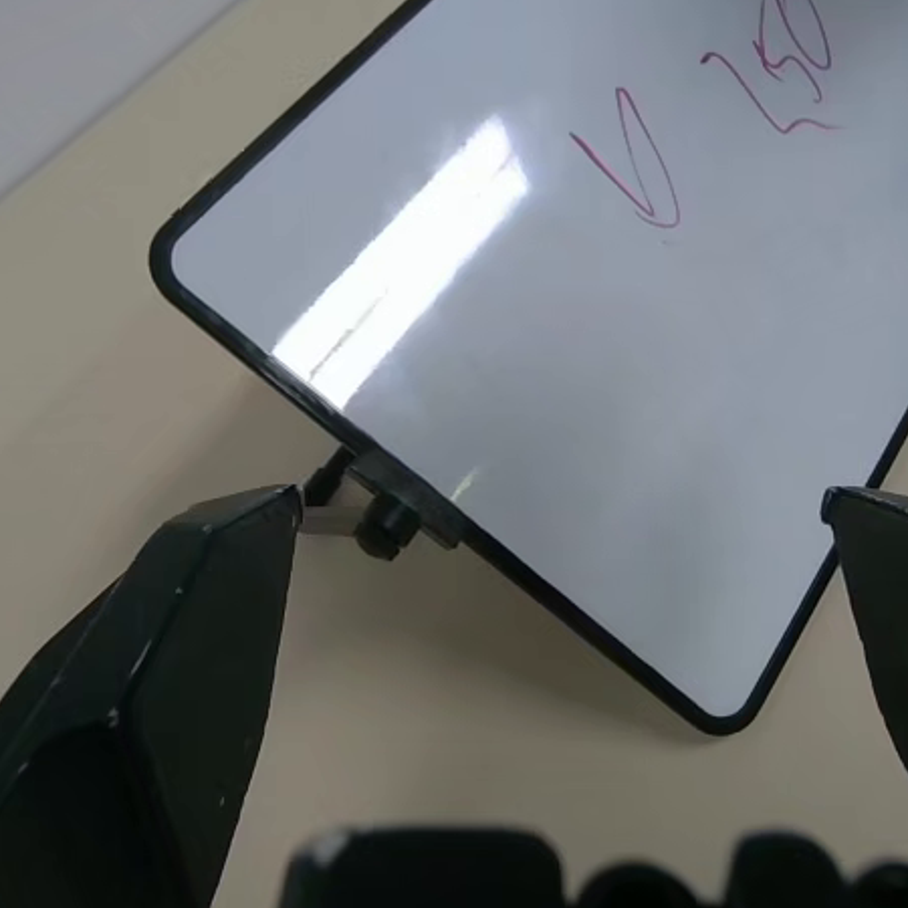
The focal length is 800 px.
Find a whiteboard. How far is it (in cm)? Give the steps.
Location: (630, 362)
Edge pixels: (403, 11), (907, 419)
Span in the image = √((907 − 403)² + (419 − 11)²) = 648 px
Physical span ≈ 18.2 cm
Depth = focal length × physical span / span in the image = 800 × 18.2 / 648 = 22.5 cm
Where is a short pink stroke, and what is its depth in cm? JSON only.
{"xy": [644, 200], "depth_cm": 22.5}
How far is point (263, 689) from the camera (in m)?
0.087
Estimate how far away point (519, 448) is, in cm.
19.6
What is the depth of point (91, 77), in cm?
38.1
